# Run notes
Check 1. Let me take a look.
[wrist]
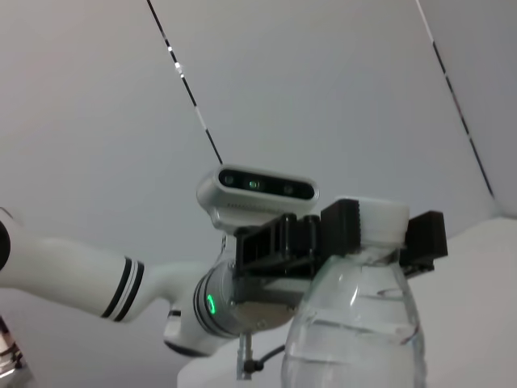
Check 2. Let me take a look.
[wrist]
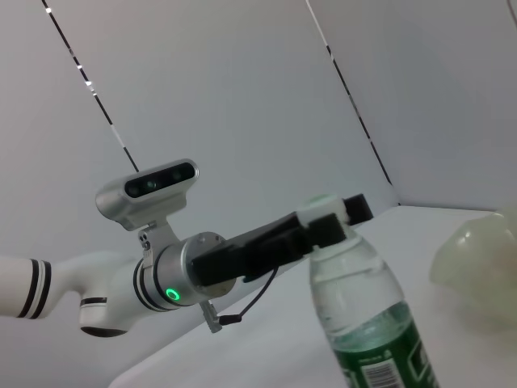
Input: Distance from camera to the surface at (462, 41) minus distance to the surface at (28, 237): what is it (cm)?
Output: -16.6
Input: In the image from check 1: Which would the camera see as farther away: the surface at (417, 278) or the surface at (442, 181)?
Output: surface at (442, 181)
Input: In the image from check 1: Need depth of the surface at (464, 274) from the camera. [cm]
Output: 67.7
